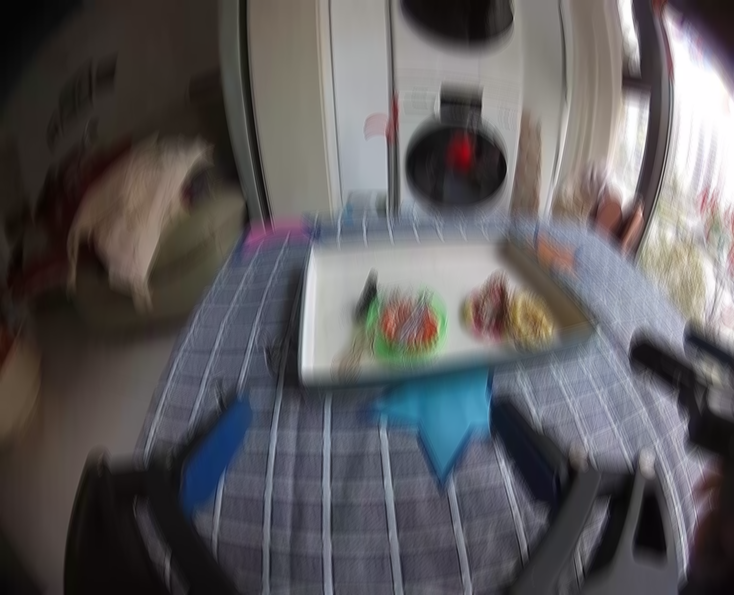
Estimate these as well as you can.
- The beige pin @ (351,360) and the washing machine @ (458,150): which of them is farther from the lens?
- The washing machine is the farther one.
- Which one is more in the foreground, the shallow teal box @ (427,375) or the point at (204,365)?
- I'd say the shallow teal box @ (427,375).
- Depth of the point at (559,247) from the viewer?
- Somewhere near 412 millimeters.
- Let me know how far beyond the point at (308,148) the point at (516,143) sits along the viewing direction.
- The point at (516,143) is 148 millimeters farther back.
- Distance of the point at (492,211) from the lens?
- About 1287 millimeters from the camera.
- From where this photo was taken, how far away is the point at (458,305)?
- It's roughly 301 millimeters from the lens.
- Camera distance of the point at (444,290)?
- That's 323 millimeters.
